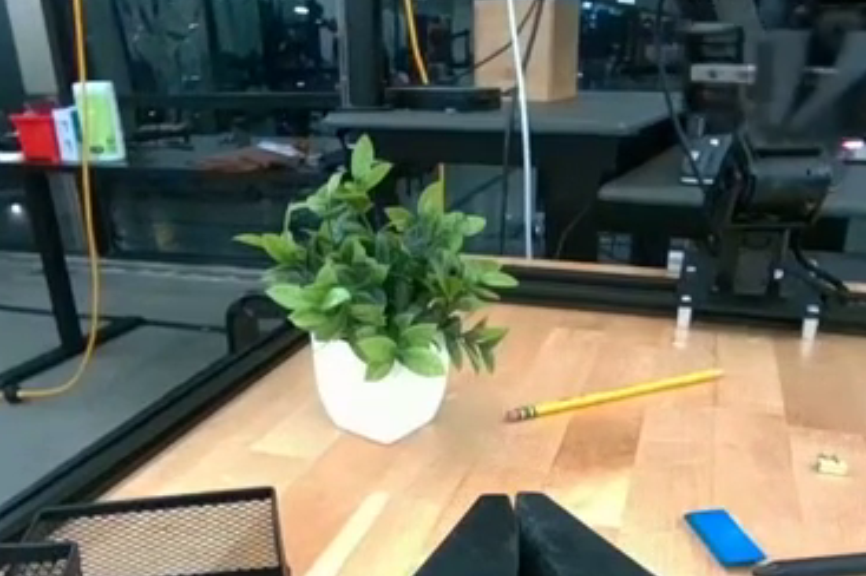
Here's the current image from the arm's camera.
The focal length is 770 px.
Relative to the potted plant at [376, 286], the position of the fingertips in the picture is lower.
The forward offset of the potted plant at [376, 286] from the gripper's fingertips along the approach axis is 36 cm.
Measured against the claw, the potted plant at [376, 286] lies left.
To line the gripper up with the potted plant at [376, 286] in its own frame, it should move 5 cm to the left and 4 cm down.
